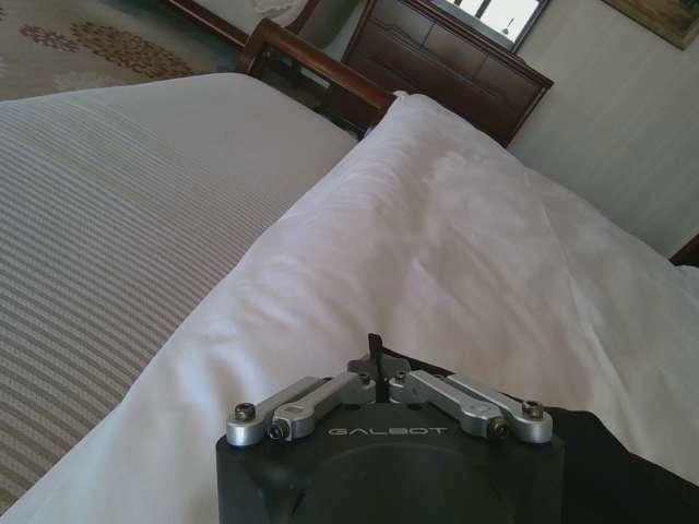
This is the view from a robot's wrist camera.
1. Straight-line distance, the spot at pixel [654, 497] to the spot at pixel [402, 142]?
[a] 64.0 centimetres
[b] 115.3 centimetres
a
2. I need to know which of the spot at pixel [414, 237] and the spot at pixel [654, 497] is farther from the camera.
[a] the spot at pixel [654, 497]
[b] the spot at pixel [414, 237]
b
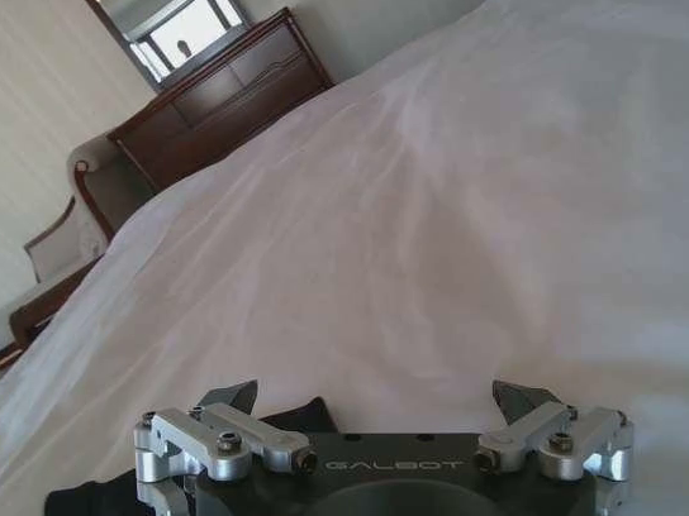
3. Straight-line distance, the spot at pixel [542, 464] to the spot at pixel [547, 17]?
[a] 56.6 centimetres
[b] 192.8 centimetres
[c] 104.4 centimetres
a
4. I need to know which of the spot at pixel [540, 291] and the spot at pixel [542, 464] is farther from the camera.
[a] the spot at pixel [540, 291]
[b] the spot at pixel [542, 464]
a
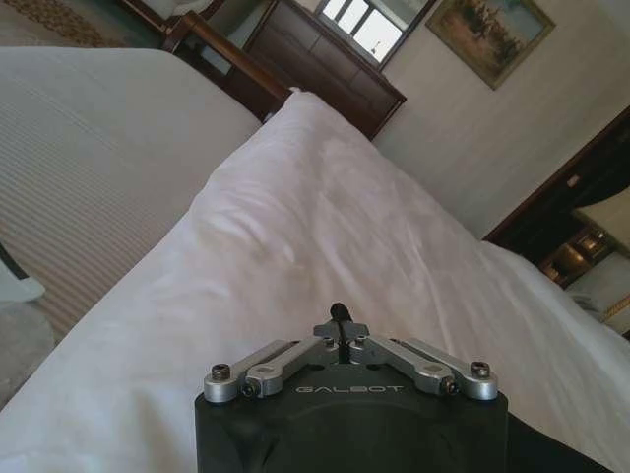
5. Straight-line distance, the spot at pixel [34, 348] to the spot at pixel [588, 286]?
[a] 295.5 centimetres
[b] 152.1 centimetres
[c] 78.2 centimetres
a
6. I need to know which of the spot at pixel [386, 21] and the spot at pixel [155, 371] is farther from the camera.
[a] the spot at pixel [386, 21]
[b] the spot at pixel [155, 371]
a
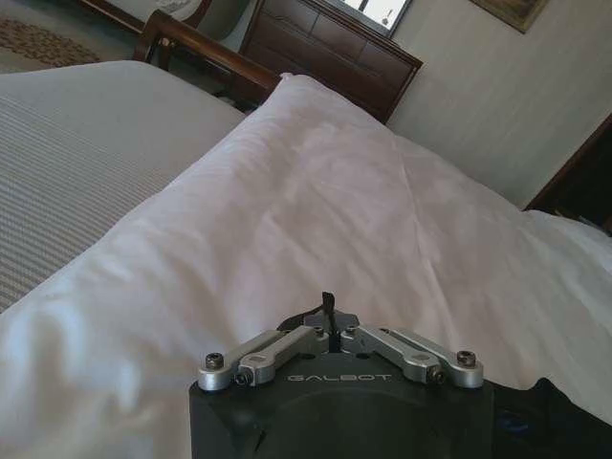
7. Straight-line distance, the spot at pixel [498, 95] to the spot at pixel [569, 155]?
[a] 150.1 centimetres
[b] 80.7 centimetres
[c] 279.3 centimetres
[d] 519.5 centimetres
b
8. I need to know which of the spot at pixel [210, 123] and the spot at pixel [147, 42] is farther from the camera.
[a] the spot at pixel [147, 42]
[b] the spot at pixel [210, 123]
a
